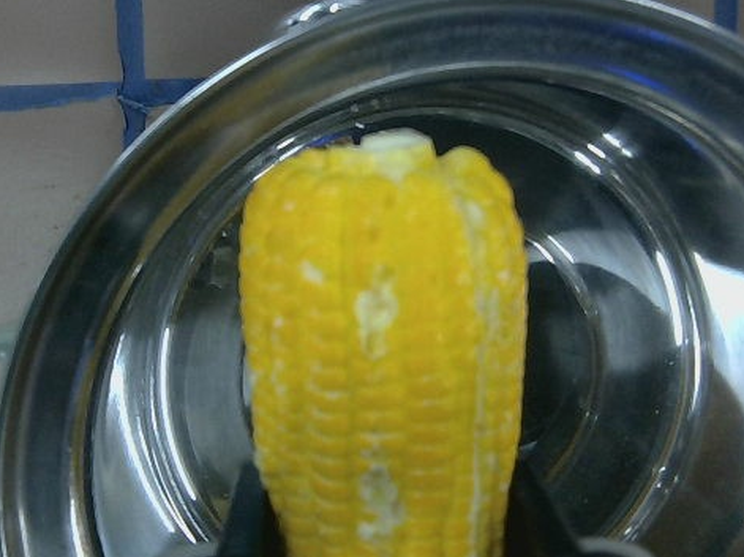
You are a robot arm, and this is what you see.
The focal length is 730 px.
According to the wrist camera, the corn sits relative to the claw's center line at 36 mm up.
